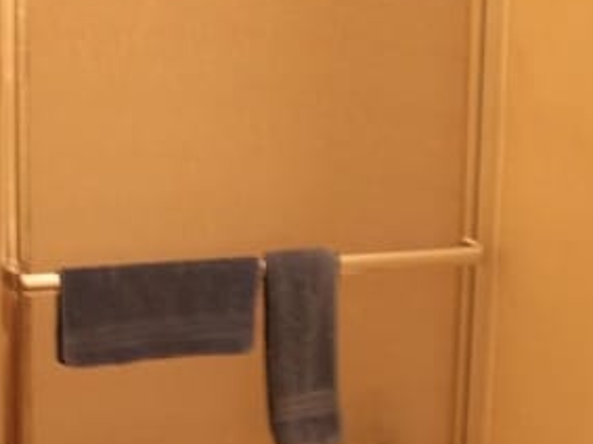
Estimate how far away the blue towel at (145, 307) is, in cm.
223.2
